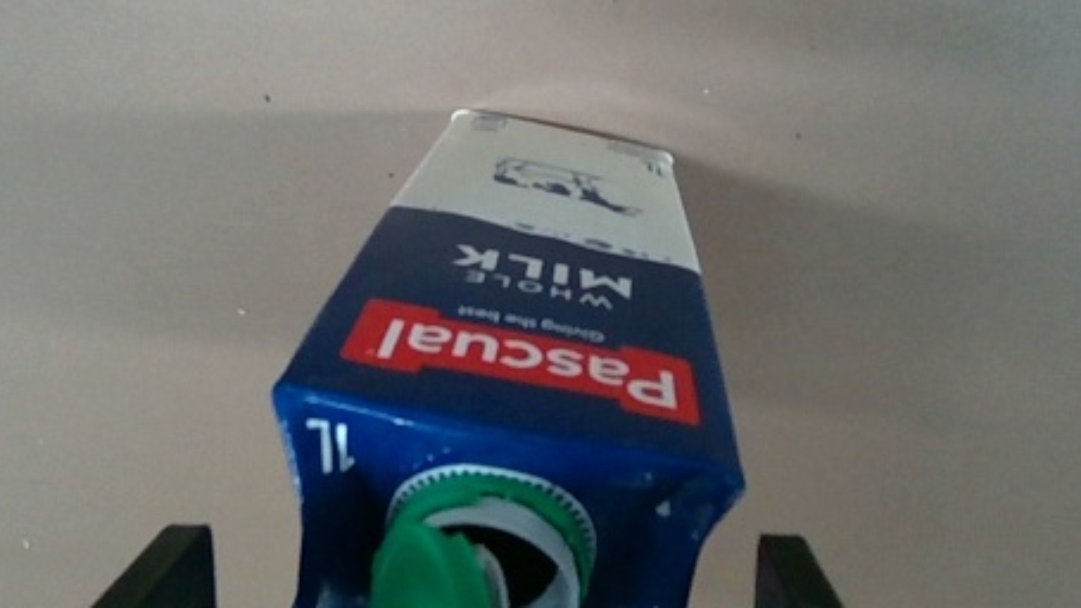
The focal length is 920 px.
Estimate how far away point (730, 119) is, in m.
0.302
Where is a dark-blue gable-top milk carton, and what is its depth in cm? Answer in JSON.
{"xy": [502, 397], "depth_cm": 13.3}
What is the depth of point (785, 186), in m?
0.309
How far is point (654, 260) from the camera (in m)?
0.202
